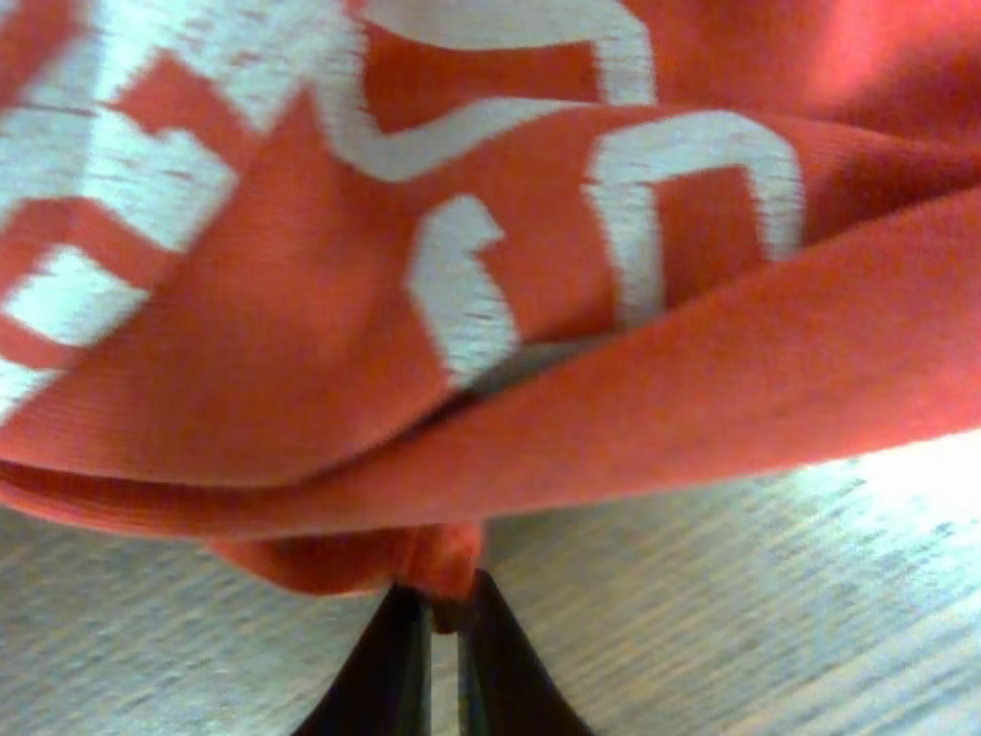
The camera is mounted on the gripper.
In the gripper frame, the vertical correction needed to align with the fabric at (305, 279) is 50 millimeters up.
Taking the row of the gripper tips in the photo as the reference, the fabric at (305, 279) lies above it.
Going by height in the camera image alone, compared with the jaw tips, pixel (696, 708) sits lower.
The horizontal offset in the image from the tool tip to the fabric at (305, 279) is 14 millimeters to the left.
